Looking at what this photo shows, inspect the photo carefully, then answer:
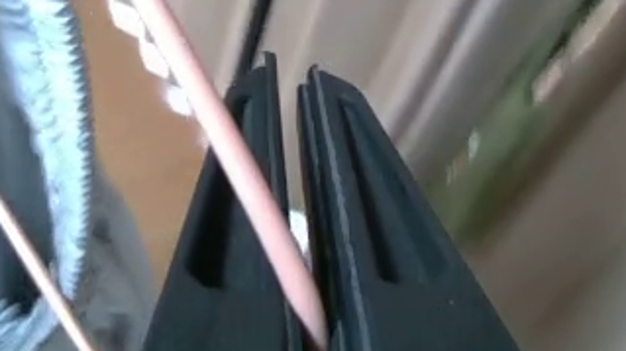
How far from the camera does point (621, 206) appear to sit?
0.699 metres

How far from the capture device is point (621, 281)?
2.464 feet

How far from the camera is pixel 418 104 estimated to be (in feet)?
2.735

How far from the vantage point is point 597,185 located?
2.306 feet

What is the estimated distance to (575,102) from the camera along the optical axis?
66.6 cm

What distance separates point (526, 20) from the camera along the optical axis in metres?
0.654
